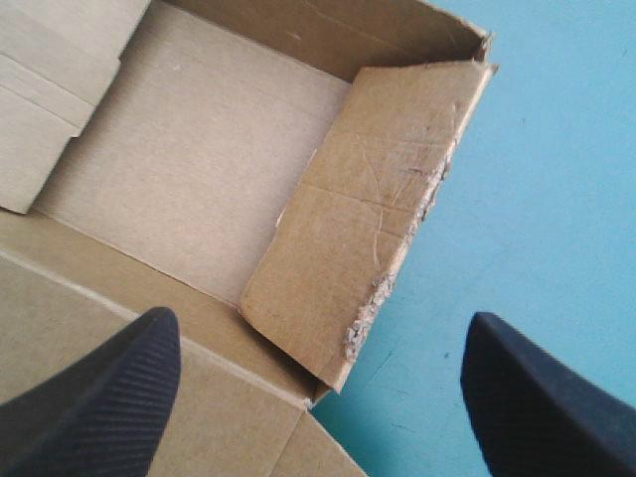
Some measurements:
Laterally, the box @ column 245, row 186 lies away from the gripper tips by 52 mm left.
In the gripper's forward direction, the gap from the tips to the box @ column 245, row 186 measures 226 mm.
